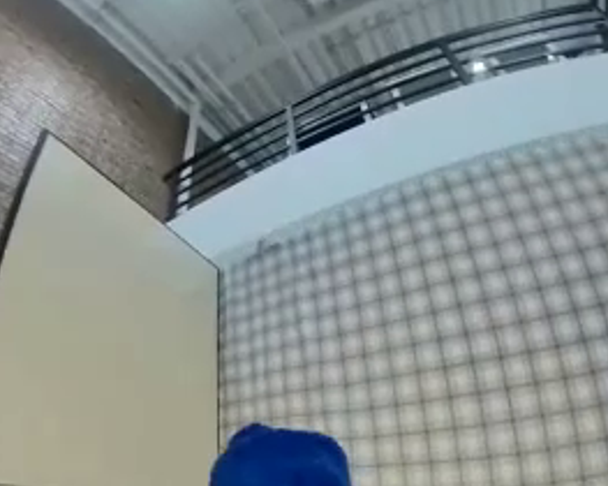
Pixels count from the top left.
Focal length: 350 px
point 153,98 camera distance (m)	3.621
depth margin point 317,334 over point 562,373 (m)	0.375
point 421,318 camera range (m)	0.934
